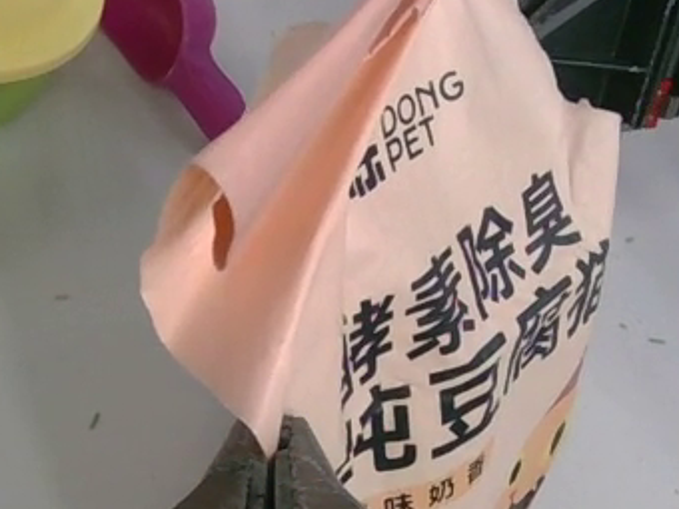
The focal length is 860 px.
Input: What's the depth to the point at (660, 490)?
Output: around 465mm
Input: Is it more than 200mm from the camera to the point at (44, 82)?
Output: yes
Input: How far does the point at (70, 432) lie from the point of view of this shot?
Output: around 352mm
